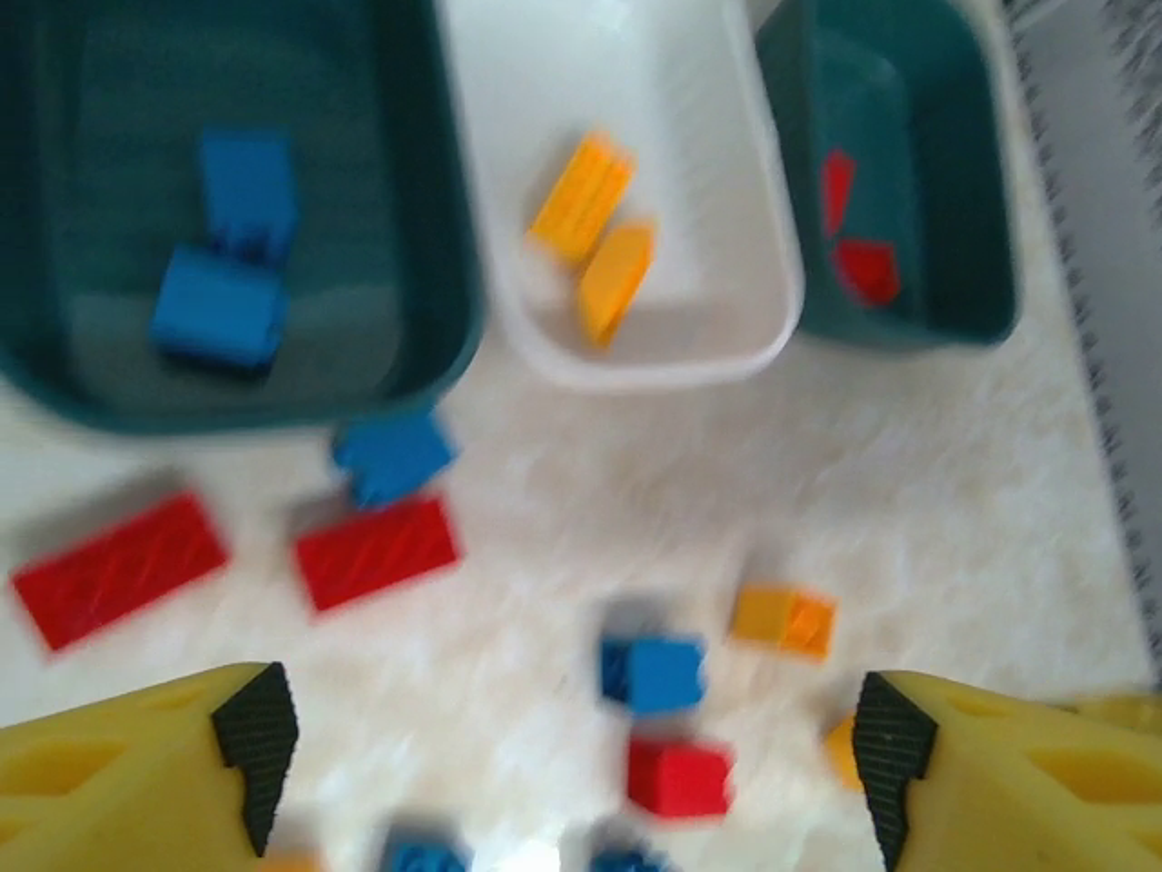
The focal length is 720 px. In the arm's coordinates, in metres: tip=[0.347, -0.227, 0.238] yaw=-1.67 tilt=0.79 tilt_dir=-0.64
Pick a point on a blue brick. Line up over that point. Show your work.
Blue brick: pixel (247, 173)
Going straight down, the gripper lands at: (315, 623)
Gap right in the picture ≈ -0.042 m
Gap up in the picture ≈ 0.172 m
Picture right, in the arm's axes = (cos(yaw), sin(yaw)) = (cos(-1.67), sin(-1.67)) = (-0.099, -0.995)
Picture up, in the arm's axes = (-sin(yaw), cos(yaw)) = (0.995, -0.099)
Move = gap right × picture right + gap up × picture up = -0.042 × (-0.099, -0.995) + 0.172 × (0.995, -0.099) = (0.175, 0.025) m
Target = tip + move = (0.347, -0.227) + (0.175, 0.025) = (0.522, -0.202) m
Length of the move = √(0.175² + 0.025²) = 0.177 m
Lined up before the move (within 0.02 m)? 0.177 ≥ 0.02, so no
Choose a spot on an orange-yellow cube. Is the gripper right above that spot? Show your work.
Orange-yellow cube: pixel (587, 195)
Going straight down, the gripper lands at: (315, 623)
Gap right in the picture ≈ 0.112 m
Gap up in the picture ≈ 0.208 m
Picture right, in the arm's axes = (cos(yaw), sin(yaw)) = (cos(-1.67), sin(-1.67)) = (-0.099, -0.995)
Picture up, in the arm's axes = (-sin(yaw), cos(yaw)) = (0.995, -0.099)
Move = gap right × picture right + gap up × picture up = 0.112 × (-0.099, -0.995) + 0.208 × (0.995, -0.099) = (0.196, -0.132) m
Target = tip + move = (0.347, -0.227) + (0.196, -0.132) = (0.543, -0.359) m
Length of the move = √(0.196² + (-0.132)²) = 0.236 m
Lined up (within 0.02 m)? 0.236 ≥ 0.02, so no
